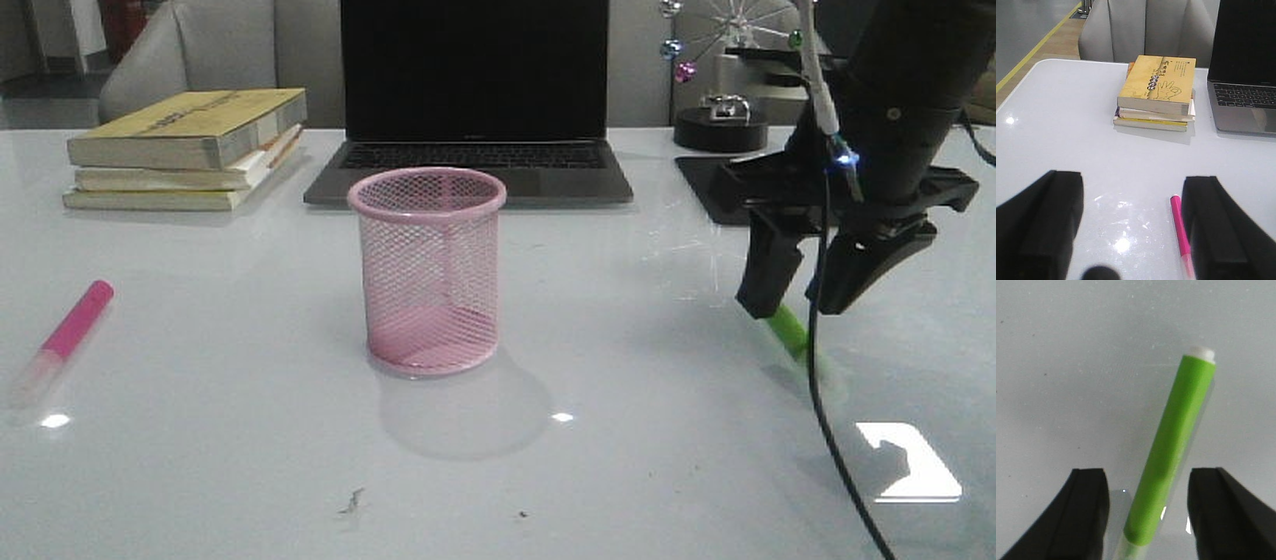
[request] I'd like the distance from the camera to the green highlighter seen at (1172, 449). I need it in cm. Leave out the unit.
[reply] 13.2
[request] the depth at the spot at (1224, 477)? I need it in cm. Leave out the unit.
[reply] 10.1
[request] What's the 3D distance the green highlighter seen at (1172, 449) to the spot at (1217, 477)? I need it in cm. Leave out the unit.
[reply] 3.0
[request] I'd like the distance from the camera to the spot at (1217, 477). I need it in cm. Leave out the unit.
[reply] 10.5
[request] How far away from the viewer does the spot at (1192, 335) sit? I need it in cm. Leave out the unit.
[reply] 13.8
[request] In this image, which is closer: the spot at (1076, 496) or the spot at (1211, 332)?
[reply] spot at (1076, 496)
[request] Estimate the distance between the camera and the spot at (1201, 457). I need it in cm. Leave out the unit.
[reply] 14.6
